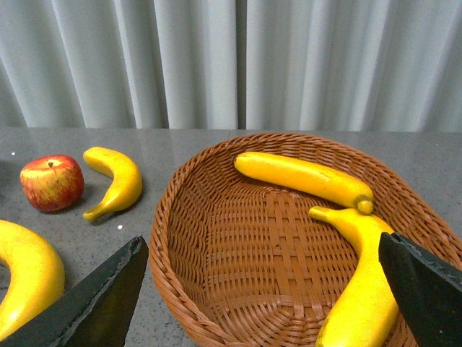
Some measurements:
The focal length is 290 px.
[request] Does the red apple appear somewhere other than right of the photo's centre?
[reply] yes
[request] To slide the long curved yellow banana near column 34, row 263 away from the centre of the photo, which side of it should I push, left or right?
[reply] right
[request] From the wrist camera's view, on which side of the gripper, right or left, could another object sit while sharing the long curved yellow banana's side?
[reply] left
